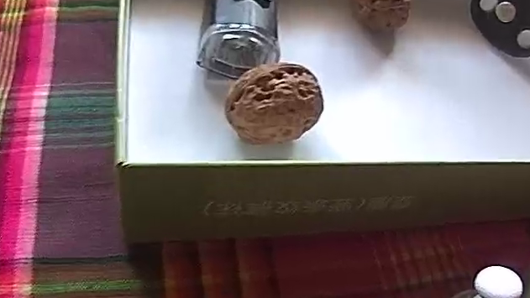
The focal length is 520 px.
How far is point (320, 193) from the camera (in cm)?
13.0
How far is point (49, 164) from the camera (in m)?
0.146
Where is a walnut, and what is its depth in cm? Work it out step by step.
Position in the image: (275, 105)
Opposite edges: (225, 103), (322, 103)
Apparent size = 322 - 225 = 97 px
Physical size ≈ 2.9 cm
Distance = focal length * physical size / apparent size = 520 * 2.9 / 97 = 15.5 cm
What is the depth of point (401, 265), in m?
0.153
